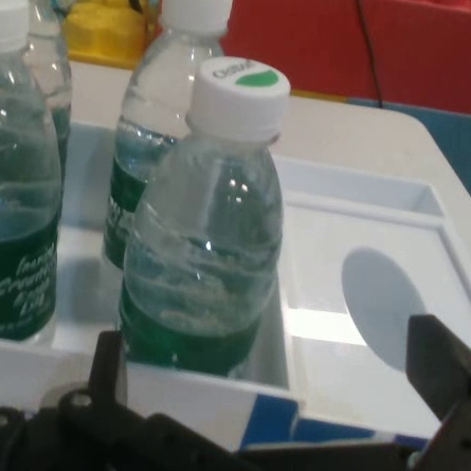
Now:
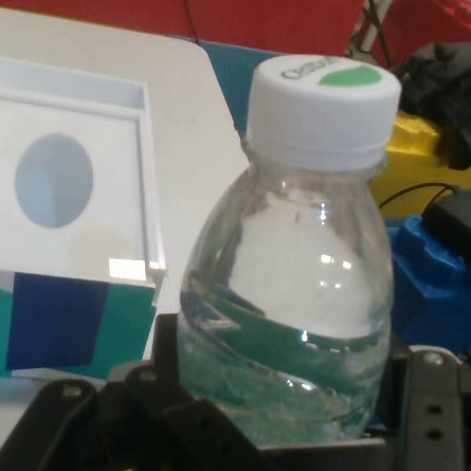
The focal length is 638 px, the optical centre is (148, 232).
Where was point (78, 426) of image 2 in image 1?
on the gripper
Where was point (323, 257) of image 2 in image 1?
out of view
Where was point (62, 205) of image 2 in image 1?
[399, 337]
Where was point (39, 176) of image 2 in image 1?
[363, 299]
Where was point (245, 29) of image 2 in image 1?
[433, 89]
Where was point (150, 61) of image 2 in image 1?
[370, 137]
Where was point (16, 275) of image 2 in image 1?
[396, 437]
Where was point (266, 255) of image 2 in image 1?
out of view
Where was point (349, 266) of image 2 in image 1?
out of view
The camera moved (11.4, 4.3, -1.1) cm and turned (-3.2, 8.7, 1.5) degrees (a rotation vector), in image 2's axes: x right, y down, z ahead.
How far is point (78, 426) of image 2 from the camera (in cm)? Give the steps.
In image 1: it moves with the camera, so can't triangulate
Depth by eye ≈ 12.4 cm
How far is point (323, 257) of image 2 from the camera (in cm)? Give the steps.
In image 1: out of view, so can't triangulate
Depth by eye ≈ 14.2 cm
